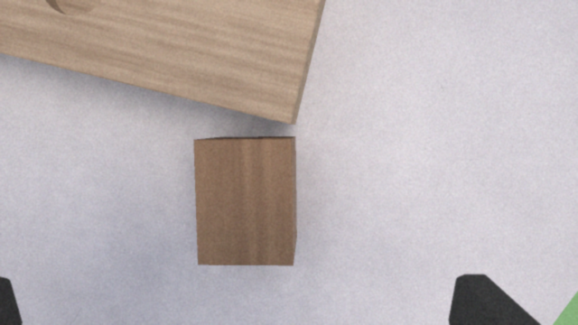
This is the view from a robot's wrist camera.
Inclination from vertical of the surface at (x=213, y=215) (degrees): 90
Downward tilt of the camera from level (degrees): 84
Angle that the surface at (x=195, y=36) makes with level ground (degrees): 0
